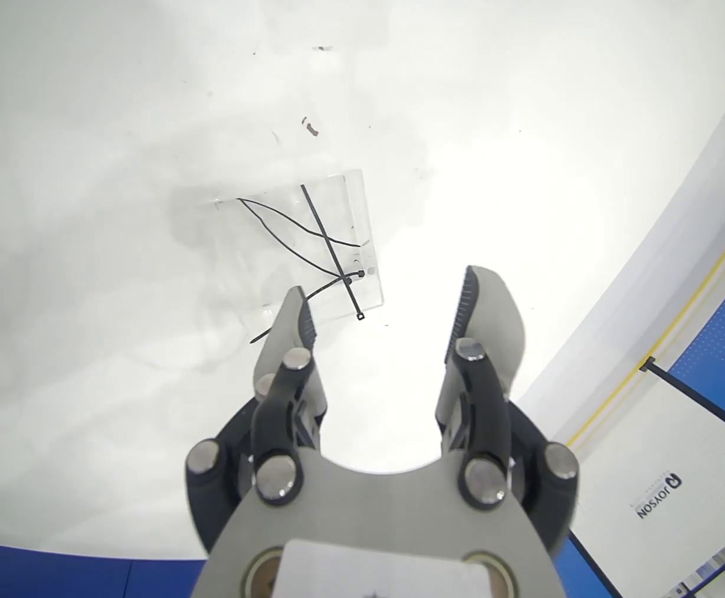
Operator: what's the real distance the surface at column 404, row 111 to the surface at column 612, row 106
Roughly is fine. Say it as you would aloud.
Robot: twenty centimetres
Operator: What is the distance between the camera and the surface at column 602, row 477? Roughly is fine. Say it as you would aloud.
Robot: two hundred eighteen centimetres
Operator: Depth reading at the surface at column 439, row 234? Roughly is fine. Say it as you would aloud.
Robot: twenty-three centimetres
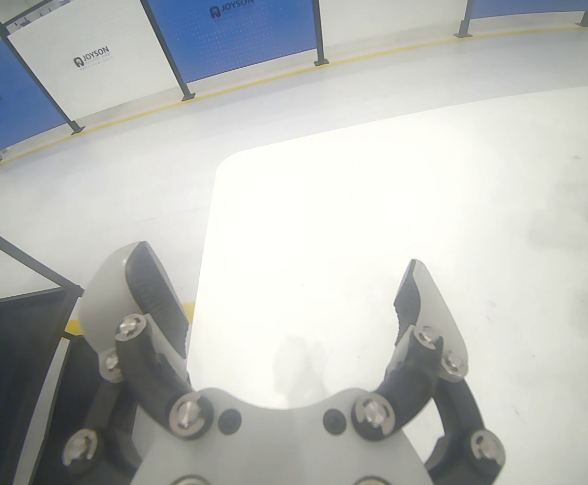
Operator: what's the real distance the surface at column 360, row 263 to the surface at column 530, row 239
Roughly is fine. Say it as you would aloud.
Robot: nineteen centimetres
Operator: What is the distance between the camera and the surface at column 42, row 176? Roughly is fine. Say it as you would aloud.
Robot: two hundred forty-four centimetres
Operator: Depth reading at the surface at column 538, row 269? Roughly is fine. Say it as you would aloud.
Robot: twenty-four centimetres
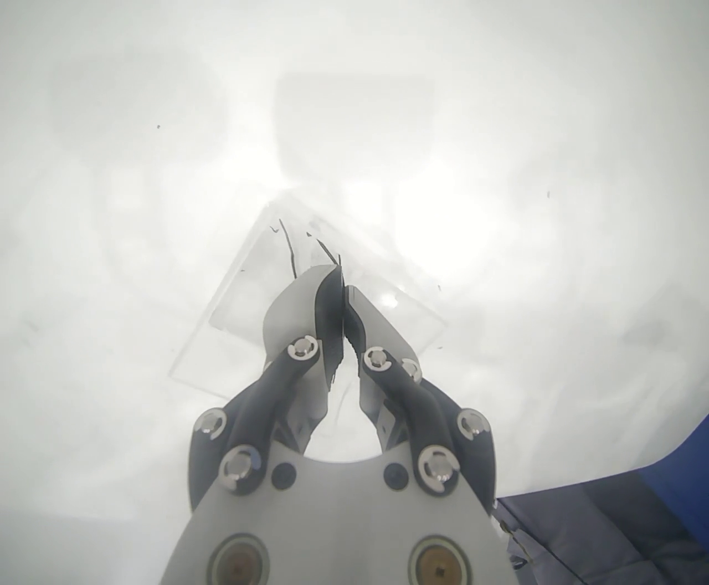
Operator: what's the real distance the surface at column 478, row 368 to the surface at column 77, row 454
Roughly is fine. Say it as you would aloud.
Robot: thirty-three centimetres
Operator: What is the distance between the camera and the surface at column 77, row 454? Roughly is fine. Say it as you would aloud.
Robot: twenty centimetres
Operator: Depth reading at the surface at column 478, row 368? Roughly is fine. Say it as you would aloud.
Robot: twenty centimetres
